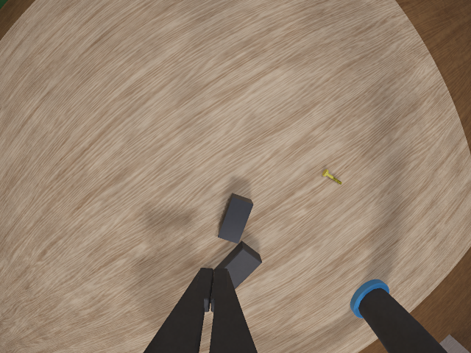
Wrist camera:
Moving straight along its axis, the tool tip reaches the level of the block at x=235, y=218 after 0.194 m.
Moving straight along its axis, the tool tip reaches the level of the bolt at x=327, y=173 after 0.220 m.
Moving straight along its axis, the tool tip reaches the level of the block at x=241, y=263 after 0.194 m.
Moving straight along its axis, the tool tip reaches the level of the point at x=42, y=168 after 0.220 m.
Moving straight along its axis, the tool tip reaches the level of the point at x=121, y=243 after 0.222 m.
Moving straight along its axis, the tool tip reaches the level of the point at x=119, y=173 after 0.224 m.
